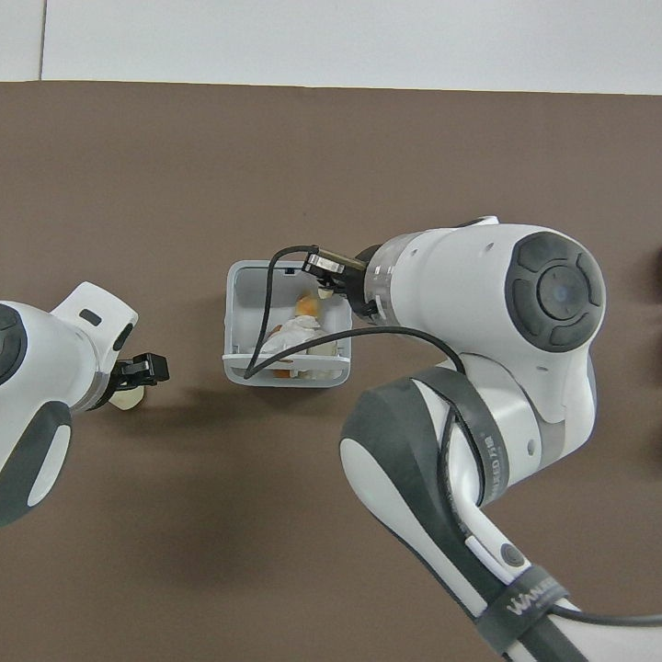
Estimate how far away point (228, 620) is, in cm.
82.4
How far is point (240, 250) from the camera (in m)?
0.90
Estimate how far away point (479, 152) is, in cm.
92.5
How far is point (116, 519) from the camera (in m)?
0.84
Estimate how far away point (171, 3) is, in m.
0.95
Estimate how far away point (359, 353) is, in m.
0.88
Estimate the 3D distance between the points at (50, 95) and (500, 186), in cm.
67.2
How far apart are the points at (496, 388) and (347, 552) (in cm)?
51.0
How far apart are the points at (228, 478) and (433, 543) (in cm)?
50.3
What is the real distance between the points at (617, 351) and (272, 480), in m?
0.51
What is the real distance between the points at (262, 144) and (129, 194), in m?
0.21
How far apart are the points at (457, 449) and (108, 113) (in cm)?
76.5
